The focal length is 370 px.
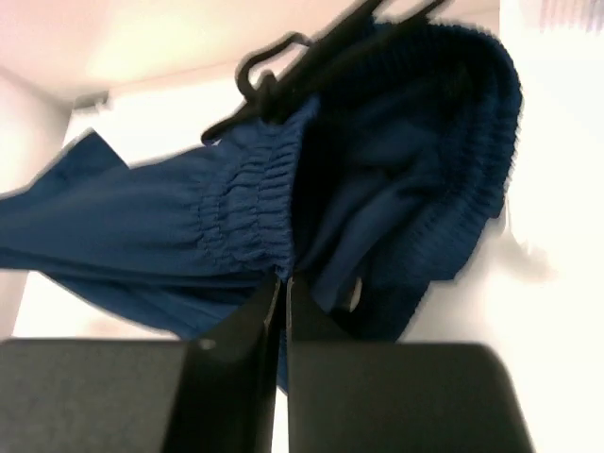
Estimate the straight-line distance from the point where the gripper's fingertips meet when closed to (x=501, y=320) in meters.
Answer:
0.360

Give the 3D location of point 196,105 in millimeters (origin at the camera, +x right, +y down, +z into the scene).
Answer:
(-195, -235, 681)

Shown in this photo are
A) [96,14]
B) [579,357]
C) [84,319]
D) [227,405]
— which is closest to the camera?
[227,405]

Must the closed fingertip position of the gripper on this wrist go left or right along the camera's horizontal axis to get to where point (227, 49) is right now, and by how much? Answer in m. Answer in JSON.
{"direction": "left", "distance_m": 0.124}

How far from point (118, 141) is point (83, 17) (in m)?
0.225

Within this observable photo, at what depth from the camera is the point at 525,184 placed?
434 mm

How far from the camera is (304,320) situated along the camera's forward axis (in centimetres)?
9.0

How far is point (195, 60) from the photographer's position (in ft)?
2.223

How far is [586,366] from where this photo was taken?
0.374m

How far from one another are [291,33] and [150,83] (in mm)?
346

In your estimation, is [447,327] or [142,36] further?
[142,36]

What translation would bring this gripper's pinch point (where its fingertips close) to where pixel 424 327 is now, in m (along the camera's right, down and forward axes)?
(0.153, 0.097, 0.293)

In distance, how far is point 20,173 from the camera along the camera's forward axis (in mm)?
810

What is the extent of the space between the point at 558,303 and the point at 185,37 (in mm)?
664

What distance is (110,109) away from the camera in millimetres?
781

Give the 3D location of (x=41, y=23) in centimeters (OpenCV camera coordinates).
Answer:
(-44.1, -35.3, 61.8)

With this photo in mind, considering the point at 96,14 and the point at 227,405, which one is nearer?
the point at 227,405

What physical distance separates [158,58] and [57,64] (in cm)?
22.5

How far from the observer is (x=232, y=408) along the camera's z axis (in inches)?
2.15

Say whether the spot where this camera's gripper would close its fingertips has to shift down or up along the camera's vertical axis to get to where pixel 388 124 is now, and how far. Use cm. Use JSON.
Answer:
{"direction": "up", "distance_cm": 6.9}

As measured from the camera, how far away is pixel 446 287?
1.456 ft

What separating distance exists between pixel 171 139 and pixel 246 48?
0.213 meters

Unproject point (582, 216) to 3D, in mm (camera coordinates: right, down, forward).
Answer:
(310, -17, 404)

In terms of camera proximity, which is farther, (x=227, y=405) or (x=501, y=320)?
(x=501, y=320)

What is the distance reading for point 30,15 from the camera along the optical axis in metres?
0.603

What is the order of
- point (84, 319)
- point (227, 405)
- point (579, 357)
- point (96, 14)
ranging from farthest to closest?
point (84, 319), point (96, 14), point (579, 357), point (227, 405)
